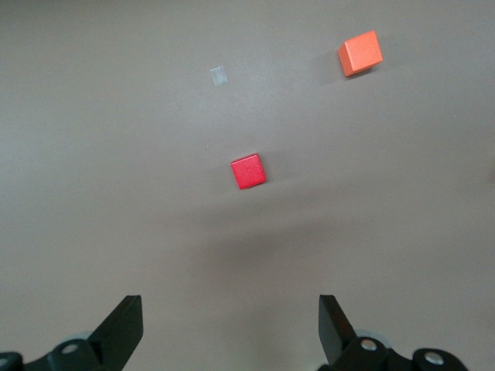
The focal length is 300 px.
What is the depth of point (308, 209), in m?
0.573
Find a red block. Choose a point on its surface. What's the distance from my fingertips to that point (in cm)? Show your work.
Where the fingertips would meet: pixel (231, 302), depth ≈ 16.4 cm
Red block: pixel (248, 170), depth ≈ 51.7 cm
Forward = object depth − fingertip depth = 51.7 − 16.4 = 35.3 cm
Right of the fingertips ≈ 0.8 cm
Down from the fingertips ≈ -9.4 cm
Total distance = √(forward² + right² + down²) = √(35.3² + 0.8² + (-9.4)²) = 36.5 cm
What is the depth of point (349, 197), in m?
0.566
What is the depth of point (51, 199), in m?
0.588
